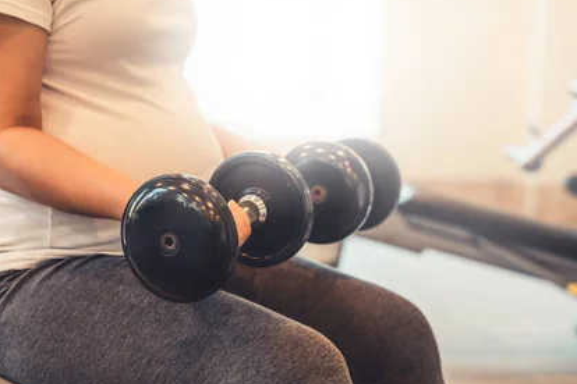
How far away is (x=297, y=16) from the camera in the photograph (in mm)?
4336

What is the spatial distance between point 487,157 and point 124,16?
3578 millimetres

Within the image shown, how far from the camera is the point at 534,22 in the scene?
4.31 m

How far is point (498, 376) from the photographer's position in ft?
7.04

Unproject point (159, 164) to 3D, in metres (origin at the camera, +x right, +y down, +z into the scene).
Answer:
(-0.13, -0.03, 1.00)

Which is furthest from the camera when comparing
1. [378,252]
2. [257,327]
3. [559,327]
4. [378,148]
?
[378,252]

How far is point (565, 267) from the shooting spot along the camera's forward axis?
222 cm

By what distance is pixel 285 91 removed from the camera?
4404 mm

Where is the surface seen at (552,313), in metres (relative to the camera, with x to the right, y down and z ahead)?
(0.75, 0.35, 2.73)

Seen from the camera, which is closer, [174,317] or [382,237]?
[174,317]

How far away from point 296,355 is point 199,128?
33 cm

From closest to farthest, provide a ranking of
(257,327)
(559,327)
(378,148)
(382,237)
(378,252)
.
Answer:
(257,327)
(378,148)
(382,237)
(559,327)
(378,252)

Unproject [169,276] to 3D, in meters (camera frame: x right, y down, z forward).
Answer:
(-0.10, 0.07, 0.77)

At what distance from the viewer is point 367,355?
41.0 inches

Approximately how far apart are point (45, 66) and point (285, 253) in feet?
1.04

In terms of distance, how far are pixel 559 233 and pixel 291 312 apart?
1.34 metres

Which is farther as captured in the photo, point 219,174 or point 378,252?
point 378,252

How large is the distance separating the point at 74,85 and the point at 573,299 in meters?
2.26

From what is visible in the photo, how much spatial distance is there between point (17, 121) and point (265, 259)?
0.27m

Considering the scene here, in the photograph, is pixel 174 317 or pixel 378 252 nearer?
pixel 174 317

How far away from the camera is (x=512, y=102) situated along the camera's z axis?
172 inches

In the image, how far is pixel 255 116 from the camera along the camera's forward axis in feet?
14.3

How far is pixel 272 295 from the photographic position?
3.47ft
